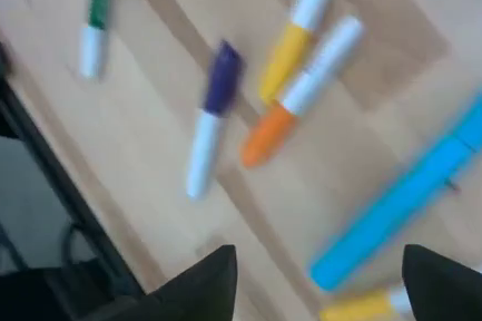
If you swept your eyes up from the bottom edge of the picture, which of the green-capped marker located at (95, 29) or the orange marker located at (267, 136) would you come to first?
the orange marker
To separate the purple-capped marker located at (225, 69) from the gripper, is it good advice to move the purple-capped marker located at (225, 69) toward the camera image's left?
yes
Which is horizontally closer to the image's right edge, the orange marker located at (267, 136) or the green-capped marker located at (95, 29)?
the orange marker
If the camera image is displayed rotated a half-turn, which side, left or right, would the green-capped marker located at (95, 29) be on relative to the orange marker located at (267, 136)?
right
